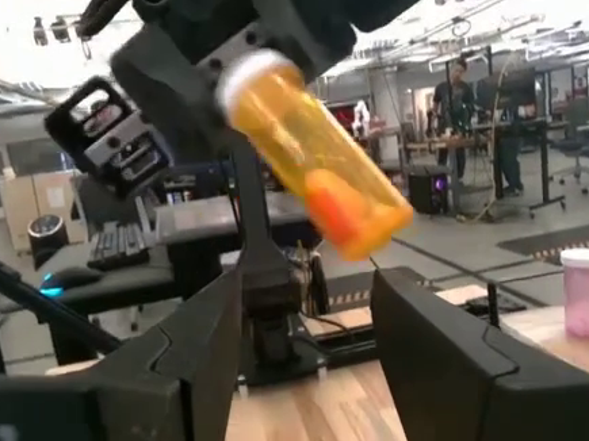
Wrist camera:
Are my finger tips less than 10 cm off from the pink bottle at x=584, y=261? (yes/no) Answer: No.
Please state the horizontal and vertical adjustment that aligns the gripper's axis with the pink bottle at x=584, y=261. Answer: 21.5 cm right / 8.5 cm down.
